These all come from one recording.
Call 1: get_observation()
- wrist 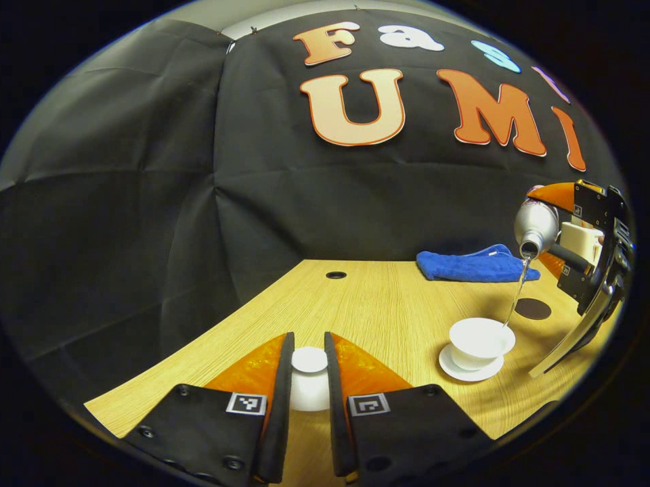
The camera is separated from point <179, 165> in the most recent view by 19.2 inches.
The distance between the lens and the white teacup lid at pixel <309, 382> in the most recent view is 3.6 inches.
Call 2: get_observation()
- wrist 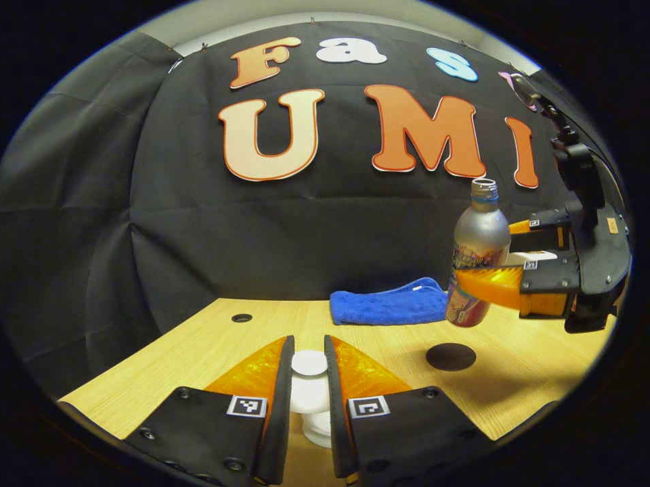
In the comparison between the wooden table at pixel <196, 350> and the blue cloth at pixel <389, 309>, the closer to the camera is the wooden table.
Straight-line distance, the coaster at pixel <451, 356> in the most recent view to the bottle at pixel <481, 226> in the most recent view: 11.2 inches.
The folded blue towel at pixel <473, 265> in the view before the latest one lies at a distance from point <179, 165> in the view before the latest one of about 35.4 inches.
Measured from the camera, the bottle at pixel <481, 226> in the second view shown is 7.6 inches away.
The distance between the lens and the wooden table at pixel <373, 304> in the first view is 16.5 inches.
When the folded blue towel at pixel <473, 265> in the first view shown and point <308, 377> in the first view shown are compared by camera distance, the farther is the folded blue towel at pixel <473, 265> in the first view shown.
